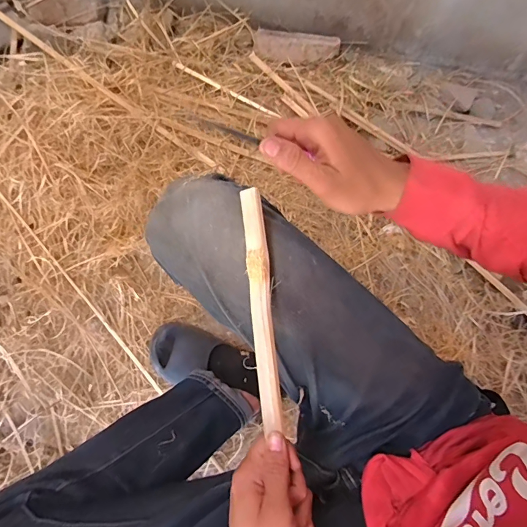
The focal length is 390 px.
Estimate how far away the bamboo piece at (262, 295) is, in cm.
36.9
